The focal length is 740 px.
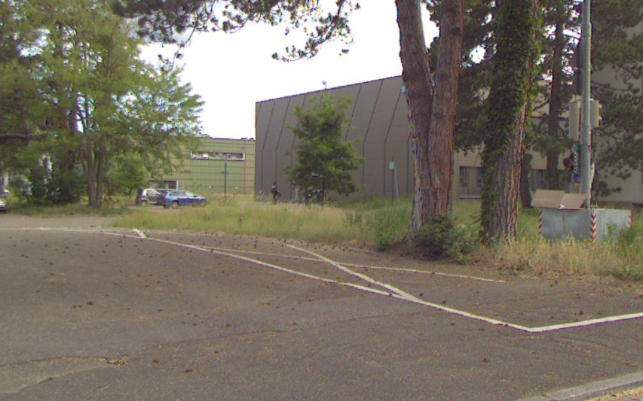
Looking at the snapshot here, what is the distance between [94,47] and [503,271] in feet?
117

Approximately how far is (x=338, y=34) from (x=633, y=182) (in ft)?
89.6

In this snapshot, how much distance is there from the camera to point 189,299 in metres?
8.65

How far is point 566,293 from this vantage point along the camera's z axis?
9.93m

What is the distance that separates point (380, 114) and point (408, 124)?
44.5 meters

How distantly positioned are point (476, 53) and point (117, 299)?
40511 millimetres

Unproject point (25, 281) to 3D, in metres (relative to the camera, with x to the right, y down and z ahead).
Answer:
(-3.81, 0.99, 9.40)

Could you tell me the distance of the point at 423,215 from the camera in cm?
1505

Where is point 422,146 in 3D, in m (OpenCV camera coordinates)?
(2.01, -1.05, 14.99)

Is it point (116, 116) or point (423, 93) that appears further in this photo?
point (116, 116)

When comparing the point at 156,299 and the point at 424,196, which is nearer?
the point at 156,299

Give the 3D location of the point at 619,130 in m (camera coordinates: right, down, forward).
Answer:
(14.81, -3.40, 37.66)

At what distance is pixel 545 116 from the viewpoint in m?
41.3

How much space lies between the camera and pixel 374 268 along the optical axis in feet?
38.6

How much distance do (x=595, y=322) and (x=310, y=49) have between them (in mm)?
13613

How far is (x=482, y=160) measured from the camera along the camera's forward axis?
1497 centimetres

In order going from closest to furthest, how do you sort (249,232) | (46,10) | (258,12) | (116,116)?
(258,12) < (249,232) < (116,116) < (46,10)

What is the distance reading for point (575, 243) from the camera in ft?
47.4

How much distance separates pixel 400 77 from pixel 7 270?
8.40 m

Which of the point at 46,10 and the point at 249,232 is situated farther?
the point at 46,10

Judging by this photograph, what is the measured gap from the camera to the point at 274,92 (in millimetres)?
72349

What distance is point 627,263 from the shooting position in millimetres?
11423

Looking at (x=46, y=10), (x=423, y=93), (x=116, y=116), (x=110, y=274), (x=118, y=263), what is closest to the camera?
(x=110, y=274)
